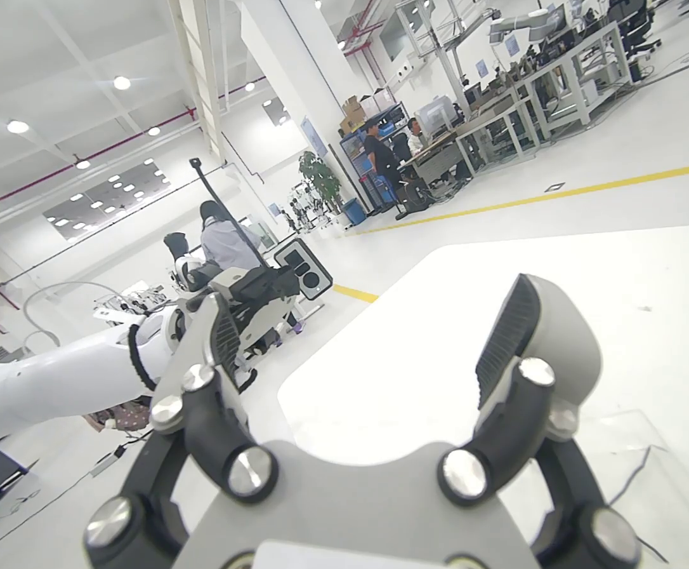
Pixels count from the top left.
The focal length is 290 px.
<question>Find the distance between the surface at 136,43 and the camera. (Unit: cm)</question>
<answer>approx. 445.8 cm</answer>
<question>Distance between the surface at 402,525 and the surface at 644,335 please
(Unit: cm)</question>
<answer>approx. 36.9 cm</answer>
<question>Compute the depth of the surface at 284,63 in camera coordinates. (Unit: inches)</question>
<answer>approx. 155.4 in</answer>
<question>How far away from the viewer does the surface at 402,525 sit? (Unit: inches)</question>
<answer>approx. 2.2 in</answer>
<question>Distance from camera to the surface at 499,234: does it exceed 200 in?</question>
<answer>no</answer>
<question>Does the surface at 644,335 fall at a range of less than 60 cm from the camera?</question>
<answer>yes</answer>
